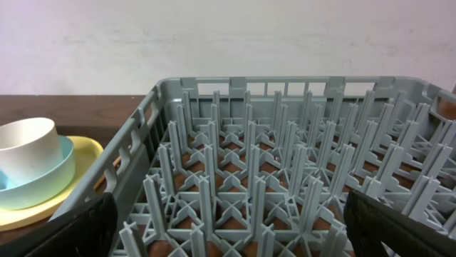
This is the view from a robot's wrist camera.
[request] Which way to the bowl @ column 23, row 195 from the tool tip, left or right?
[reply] Left for the bowl @ column 23, row 195.
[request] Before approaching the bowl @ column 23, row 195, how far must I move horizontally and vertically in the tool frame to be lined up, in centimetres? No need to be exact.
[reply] Move 25cm left and 12cm down.
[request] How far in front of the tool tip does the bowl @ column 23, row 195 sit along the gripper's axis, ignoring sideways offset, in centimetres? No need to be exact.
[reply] Around 15cm to go.
